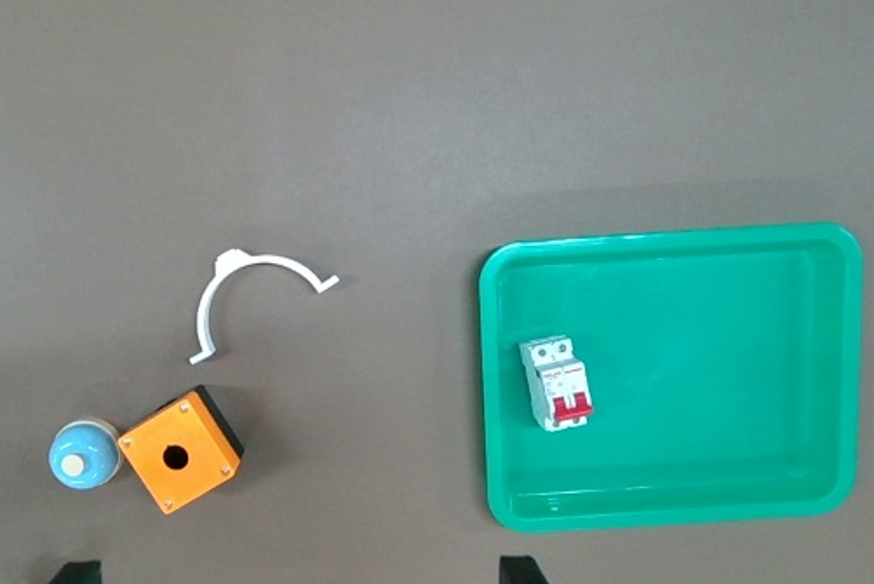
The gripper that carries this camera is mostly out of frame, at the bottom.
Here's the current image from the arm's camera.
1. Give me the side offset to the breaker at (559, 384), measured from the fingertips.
Lining my fingers up with the breaker at (559, 384) takes a sideways move of 7.5 inches to the right.
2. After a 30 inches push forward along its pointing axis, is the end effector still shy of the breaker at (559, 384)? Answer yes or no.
no
